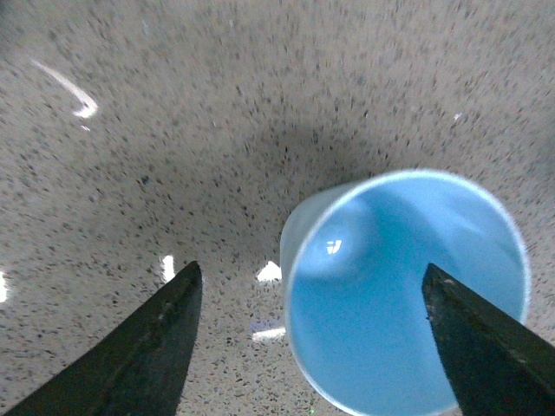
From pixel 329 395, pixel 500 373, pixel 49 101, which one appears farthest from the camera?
pixel 49 101

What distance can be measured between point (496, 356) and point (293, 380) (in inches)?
5.53

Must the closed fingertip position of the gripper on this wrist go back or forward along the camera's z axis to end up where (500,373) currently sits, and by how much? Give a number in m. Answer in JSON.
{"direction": "back", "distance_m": 0.031}

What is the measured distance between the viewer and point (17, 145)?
0.160 metres

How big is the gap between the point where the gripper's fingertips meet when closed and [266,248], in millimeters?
82

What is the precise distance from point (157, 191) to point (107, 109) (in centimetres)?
4.5

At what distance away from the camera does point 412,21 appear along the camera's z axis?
0.608ft

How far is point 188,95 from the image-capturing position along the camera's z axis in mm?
170

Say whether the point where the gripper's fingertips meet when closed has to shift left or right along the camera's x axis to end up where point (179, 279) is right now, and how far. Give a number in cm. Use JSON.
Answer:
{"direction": "left", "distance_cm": 3.5}

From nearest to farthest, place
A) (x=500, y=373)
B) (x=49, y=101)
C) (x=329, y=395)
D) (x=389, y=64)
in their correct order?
1. (x=500, y=373)
2. (x=329, y=395)
3. (x=49, y=101)
4. (x=389, y=64)

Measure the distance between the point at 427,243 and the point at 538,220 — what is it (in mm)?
114

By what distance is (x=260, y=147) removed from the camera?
17.7 cm

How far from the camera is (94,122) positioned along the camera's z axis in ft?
0.540

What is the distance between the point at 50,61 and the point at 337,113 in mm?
141

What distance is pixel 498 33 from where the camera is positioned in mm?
194

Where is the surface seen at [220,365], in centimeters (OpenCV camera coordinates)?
(-3.0, 8.2, 18.5)

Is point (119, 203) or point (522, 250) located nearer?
point (522, 250)

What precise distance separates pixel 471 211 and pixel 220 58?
0.436 ft

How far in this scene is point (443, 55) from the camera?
7.44 inches

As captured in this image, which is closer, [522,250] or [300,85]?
[522,250]

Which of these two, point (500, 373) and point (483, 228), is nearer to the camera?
point (500, 373)

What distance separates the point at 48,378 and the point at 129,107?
14.0 cm

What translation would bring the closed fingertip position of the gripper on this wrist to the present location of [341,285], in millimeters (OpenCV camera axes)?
(23, 19, 79)

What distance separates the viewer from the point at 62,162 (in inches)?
6.44

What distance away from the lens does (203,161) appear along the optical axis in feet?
0.570

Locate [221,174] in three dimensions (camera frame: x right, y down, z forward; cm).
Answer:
(-2.8, -2.0, 17.6)

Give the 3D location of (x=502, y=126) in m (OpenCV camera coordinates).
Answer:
(0.129, -0.050, 0.197)
